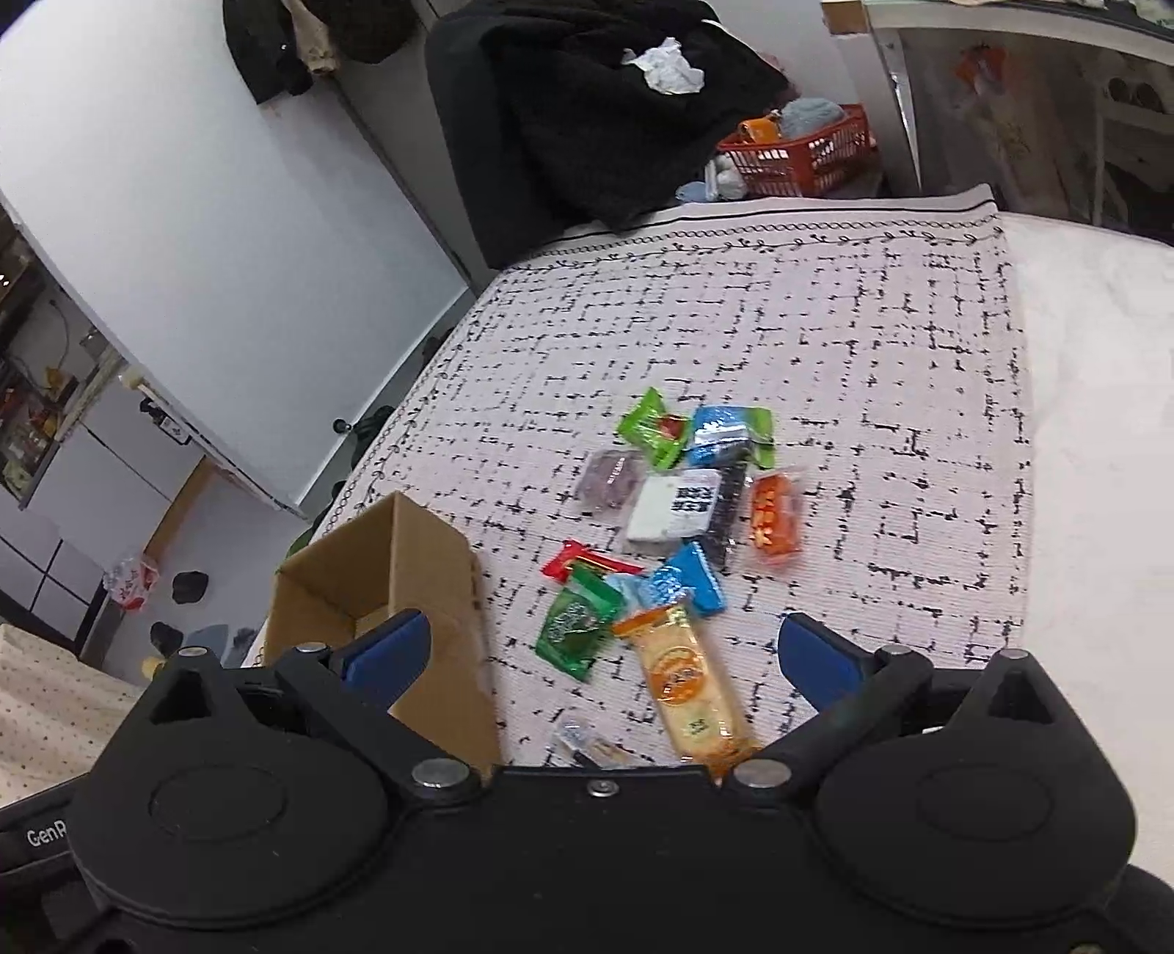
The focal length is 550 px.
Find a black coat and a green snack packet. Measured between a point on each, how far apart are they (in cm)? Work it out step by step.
Black coat: at (556, 133), depth ≈ 55.6 cm
Green snack packet: at (580, 614), depth ≈ 32.5 cm
Difference in the image plane ≈ 49.7 cm
Depth difference = 55.6 − 32.5 = 23.1 cm
Straight-line distance = √(difference in the image plane² + depth difference²) = √(49.7² + 23.1²) = 54.8 cm
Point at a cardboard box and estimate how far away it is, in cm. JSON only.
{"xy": [397, 558], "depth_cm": 32.0}
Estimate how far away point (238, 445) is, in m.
1.23
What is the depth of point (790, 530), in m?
0.29
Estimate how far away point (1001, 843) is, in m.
0.04
